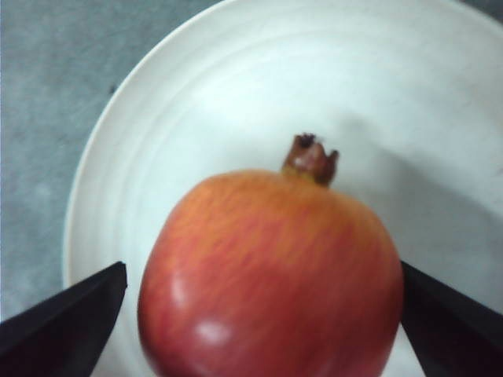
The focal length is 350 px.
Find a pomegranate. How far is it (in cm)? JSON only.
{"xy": [273, 274], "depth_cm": 7.8}
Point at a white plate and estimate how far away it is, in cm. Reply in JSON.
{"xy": [395, 80], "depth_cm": 12.6}
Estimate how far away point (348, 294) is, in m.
0.080
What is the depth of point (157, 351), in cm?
8.1
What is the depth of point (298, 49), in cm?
13.9
